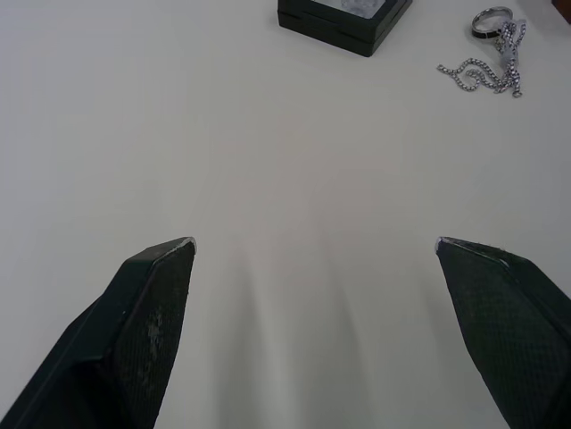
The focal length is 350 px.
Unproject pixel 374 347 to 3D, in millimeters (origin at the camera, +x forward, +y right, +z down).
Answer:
(137, 35, 52)

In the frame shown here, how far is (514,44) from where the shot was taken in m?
0.20

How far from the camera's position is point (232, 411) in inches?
5.12

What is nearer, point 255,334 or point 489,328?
point 489,328

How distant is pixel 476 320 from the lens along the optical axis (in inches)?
3.15

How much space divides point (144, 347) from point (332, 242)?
0.11 m

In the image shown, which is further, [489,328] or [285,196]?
[285,196]

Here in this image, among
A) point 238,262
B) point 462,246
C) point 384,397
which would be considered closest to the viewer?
point 462,246

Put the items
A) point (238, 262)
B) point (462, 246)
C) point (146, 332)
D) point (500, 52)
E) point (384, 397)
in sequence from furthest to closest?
point (500, 52) → point (238, 262) → point (384, 397) → point (462, 246) → point (146, 332)

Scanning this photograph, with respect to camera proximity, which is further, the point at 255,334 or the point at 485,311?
the point at 255,334

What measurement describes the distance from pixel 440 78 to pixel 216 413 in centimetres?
20.9

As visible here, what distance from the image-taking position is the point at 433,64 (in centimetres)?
21.4

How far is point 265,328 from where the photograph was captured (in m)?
0.14

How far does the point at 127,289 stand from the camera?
0.215ft

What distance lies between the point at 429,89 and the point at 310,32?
84mm

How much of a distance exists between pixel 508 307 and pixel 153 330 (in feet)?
0.23

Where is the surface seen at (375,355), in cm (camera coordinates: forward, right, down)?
(13.5, 3.5, 5.4)

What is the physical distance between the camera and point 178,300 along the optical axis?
0.09m

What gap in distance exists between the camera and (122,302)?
2.46 inches

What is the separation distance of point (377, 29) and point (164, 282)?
195 millimetres

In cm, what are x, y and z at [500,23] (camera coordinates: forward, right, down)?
(21.6, 13.5, -11.8)

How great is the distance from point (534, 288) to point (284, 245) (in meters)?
0.11

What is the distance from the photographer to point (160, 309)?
0.240 feet
